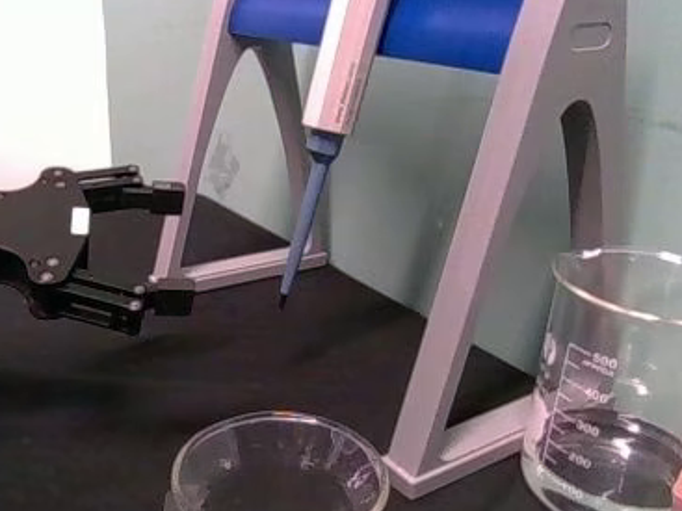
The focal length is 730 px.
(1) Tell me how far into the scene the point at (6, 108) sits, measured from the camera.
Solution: 37.9 in.
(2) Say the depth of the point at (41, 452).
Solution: 14.7 in.
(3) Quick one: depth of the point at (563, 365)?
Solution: 13.8 in.
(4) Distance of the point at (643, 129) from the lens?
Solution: 16.5 in.
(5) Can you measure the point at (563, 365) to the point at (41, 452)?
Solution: 10.5 in.
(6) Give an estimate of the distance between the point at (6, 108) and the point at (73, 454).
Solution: 29.0 in.
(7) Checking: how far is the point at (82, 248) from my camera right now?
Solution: 13.2 in.
